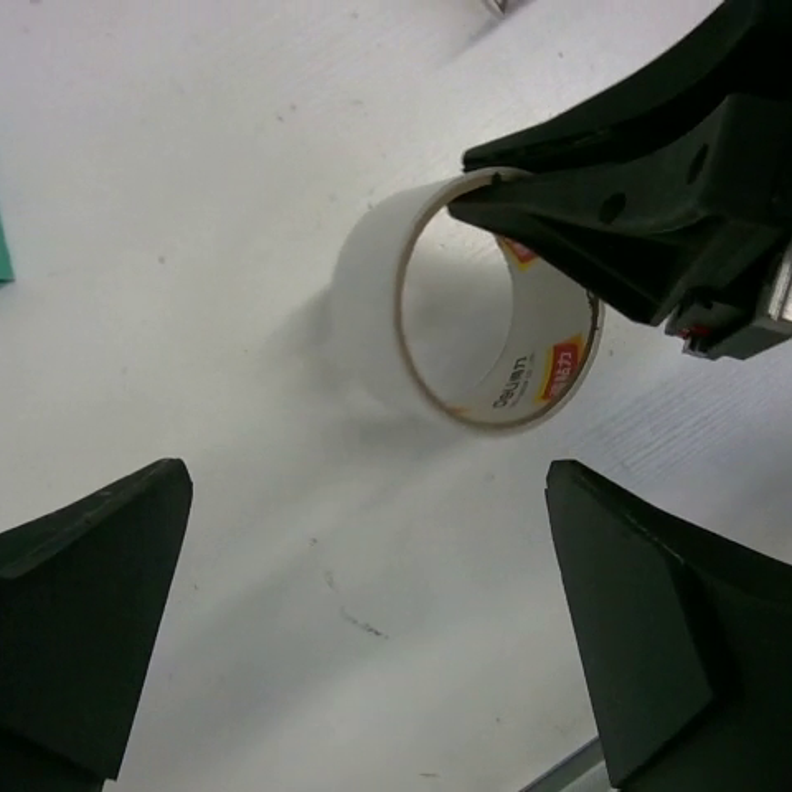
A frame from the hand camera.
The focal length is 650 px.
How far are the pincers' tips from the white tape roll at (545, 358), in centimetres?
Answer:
around 11.4 cm
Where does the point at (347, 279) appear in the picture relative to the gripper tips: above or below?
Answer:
above
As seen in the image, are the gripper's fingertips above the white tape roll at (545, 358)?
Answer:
no
